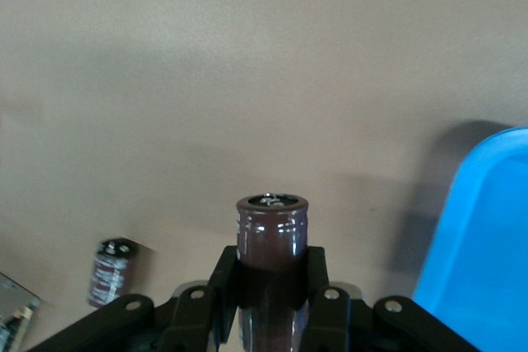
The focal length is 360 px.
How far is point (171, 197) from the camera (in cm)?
26.9
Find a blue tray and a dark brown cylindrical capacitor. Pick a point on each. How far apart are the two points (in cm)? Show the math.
Blue tray: pixel (502, 280), depth ≈ 23.5 cm
Dark brown cylindrical capacitor: pixel (272, 248), depth ≈ 13.1 cm
Difference across the image ≈ 15.6 cm
Depth difference = 23.5 − 13.1 = 10.4 cm
Total distance = √(difference across the image² + depth difference²) = √(15.6² + 10.4²) = 18.7 cm
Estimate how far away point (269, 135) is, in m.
0.247
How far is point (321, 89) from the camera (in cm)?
23.5
